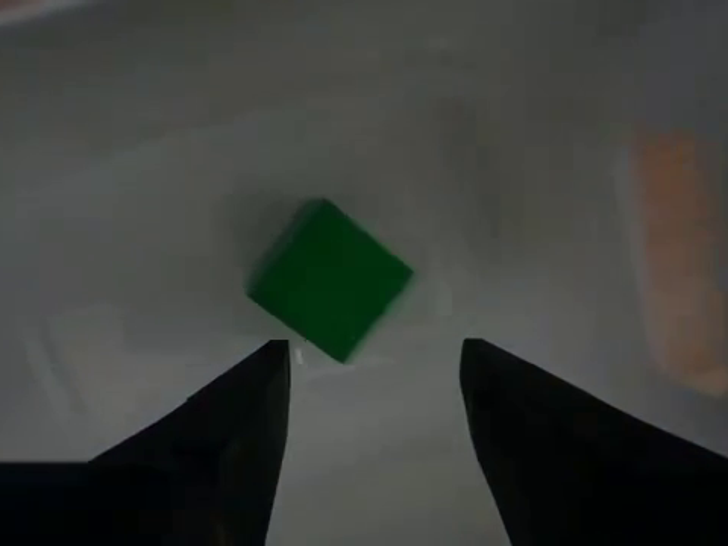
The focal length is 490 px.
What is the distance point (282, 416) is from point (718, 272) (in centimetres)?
16.5

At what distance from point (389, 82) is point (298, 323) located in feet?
0.253

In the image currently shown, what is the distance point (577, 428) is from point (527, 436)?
1.1cm

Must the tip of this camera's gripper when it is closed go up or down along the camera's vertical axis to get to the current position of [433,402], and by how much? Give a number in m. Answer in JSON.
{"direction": "down", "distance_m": 0.023}

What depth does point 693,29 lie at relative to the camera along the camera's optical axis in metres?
0.163

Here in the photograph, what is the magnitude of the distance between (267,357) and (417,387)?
82mm

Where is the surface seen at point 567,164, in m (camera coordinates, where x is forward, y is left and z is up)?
(0.162, -0.065, 0.035)

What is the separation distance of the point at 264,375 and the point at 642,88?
0.501 feet

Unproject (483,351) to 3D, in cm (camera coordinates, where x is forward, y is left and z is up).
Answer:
(9.8, -2.3, -1.5)

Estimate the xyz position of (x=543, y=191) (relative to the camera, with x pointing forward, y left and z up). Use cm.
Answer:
(16.1, -5.7, 2.6)

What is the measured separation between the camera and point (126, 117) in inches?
5.26

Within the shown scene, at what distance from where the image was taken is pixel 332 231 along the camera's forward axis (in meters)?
0.119

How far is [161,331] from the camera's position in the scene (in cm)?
14.3

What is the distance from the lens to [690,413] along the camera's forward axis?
186 mm

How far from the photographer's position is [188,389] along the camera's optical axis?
0.149m

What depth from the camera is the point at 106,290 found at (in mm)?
138

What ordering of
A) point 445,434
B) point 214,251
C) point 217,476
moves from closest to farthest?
1. point 217,476
2. point 214,251
3. point 445,434

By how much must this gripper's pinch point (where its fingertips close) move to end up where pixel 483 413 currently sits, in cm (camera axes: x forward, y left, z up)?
(-1.6, -1.9, -0.6)

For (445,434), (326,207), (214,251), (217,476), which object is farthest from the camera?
(445,434)

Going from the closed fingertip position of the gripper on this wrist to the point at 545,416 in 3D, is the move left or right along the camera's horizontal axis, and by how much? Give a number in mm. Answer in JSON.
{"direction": "right", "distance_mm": 23}

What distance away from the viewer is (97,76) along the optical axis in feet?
0.430

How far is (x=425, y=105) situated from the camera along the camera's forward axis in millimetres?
150

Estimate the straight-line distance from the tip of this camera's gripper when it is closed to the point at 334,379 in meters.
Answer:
0.051

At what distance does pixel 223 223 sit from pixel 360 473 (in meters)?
0.094

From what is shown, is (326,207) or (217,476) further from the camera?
(326,207)

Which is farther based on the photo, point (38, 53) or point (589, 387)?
point (589, 387)
